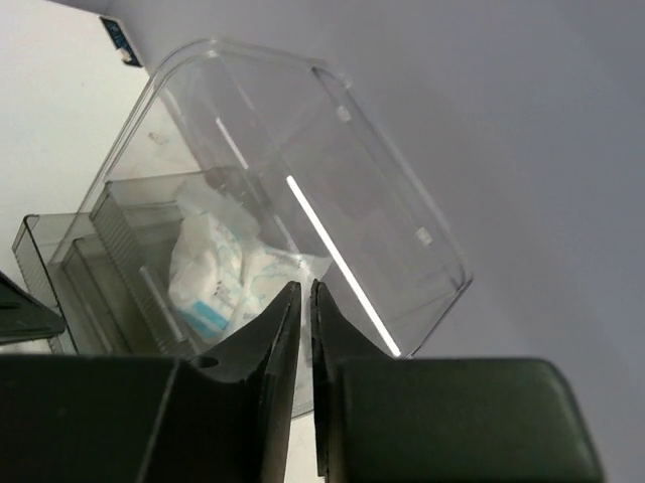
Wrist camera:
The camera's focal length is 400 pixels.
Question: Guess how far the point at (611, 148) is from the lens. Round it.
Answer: The camera is 36 cm from the point at (611, 148).

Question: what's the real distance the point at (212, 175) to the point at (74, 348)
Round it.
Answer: About 23 cm, straight-line.

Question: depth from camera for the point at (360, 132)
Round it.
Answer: I'd say 36 cm.

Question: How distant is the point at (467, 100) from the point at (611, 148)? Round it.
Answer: I get 14 cm.

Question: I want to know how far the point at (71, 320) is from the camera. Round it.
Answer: About 41 cm.

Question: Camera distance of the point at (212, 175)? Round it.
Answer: Depth: 43 cm.

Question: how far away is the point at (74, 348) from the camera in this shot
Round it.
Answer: Depth: 40 cm.

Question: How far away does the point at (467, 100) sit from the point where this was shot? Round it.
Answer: It's roughly 42 cm from the lens.

